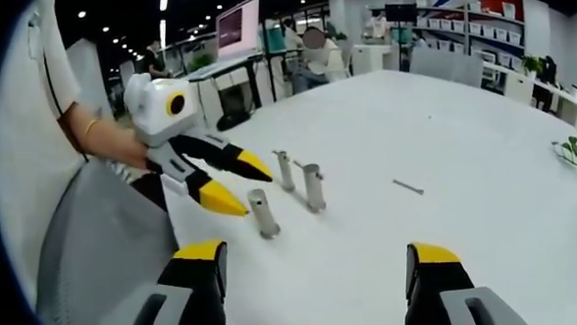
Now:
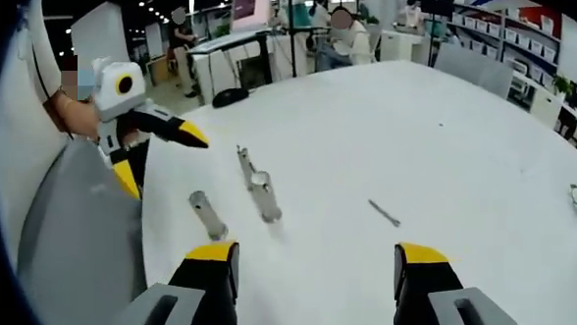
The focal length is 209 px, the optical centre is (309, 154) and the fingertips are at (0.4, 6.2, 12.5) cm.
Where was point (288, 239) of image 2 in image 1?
[337, 222]
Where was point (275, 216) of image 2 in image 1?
[320, 207]
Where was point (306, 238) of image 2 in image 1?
[353, 217]
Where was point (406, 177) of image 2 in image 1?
[415, 159]
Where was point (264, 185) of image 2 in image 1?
[316, 174]
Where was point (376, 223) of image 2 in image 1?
[405, 195]
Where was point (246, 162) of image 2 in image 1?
[287, 162]
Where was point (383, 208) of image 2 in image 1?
[406, 183]
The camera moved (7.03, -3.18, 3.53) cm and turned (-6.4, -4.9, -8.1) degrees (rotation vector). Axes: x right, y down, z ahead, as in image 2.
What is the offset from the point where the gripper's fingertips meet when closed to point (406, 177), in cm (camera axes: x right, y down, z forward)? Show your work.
In image 1: (415, 159)
Lens distortion: too large to triangulate
Estimated depth ≈ 27.9 cm
Right of the camera ≈ 14.1 cm
Down from the camera ≈ 3.2 cm
Offset = (right, down, depth) − fingertips = (14.1, 3.2, 27.9) − (0.4, 6.2, 12.5) = (13.7, -3.0, 15.4) cm
Would closing now pinch that exact spot? no
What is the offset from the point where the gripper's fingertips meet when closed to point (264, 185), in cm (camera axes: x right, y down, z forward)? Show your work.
In image 1: (316, 174)
Lens distortion: small
With the camera's turn undone = (316, 174) rotated by (6.4, 4.9, 8.1) degrees = (333, 153)
Parallax in x = 333 − 264 = 69 px
Pixels from centre = 333 − 309 = 24 px
Depth = (focal length × move right − pixels from centre × move ahead) / parallax = (209 × 7.03 − 24 × 3.53) / 69 = (1469.27 − 84.72) / 69 = 1384.55 / 69 = 20.1 cm
Right of the camera ≈ -4.5 cm
Down from the camera ≈ 3.0 cm
Offset = (right, down, depth) − fingertips = (-4.5, 3.0, 20.1) − (0.4, 6.2, 12.5) = (-4.9, -3.2, 7.6) cm
Would closing now pinch that exact spot? no
